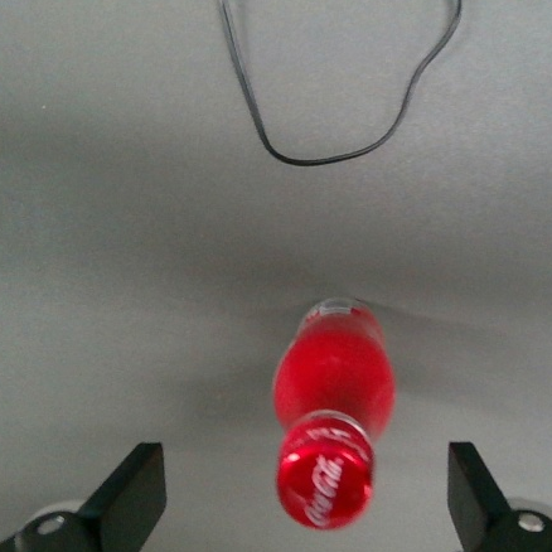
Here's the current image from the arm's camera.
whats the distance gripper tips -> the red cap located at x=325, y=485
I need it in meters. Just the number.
0.038
